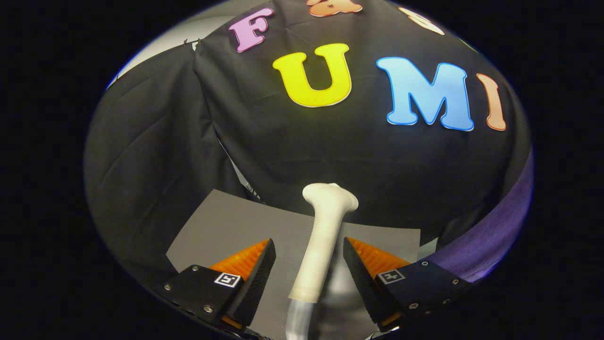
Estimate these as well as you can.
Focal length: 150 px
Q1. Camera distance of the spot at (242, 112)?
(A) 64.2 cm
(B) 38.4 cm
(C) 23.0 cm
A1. A

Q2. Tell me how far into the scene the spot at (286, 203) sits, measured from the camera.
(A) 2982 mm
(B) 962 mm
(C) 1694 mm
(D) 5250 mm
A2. B

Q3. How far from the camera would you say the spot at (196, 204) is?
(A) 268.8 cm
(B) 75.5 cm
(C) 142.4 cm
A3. B

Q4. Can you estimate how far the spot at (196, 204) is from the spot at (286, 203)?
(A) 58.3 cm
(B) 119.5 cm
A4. A

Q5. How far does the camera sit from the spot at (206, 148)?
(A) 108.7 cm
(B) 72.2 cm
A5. B

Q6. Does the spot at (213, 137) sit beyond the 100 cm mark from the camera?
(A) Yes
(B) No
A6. B

